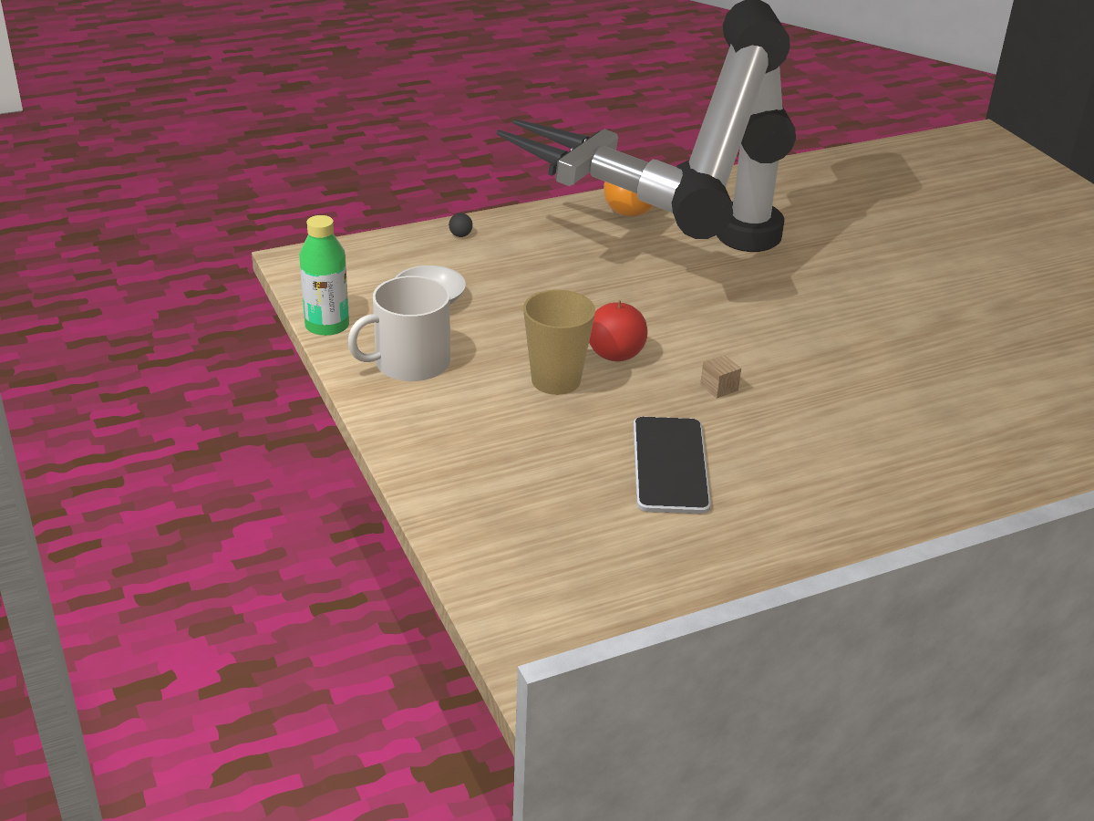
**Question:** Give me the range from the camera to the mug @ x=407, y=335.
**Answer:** Its depth is about 1.57 m.

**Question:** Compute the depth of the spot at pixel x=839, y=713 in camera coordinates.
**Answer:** Close to 1.30 m.

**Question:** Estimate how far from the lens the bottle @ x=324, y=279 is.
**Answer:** It's about 1.63 m away.

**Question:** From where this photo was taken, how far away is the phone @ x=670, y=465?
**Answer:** I'd estimate 1.48 m.

